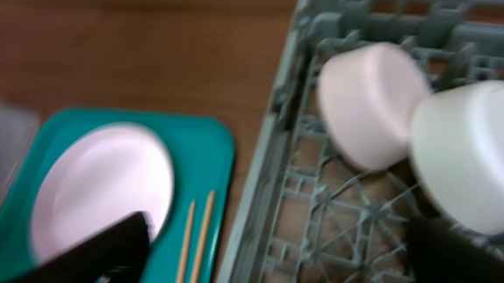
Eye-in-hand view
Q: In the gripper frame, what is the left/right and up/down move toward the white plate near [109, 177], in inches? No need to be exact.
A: left 9, down 6
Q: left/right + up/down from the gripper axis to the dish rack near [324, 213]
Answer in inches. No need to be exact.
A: right 2, down 6
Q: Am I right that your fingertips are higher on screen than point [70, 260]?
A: yes
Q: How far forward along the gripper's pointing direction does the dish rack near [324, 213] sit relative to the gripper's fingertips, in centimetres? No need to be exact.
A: 17
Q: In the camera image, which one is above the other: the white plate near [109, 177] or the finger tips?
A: the white plate near [109, 177]
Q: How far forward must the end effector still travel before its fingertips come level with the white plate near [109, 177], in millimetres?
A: 230
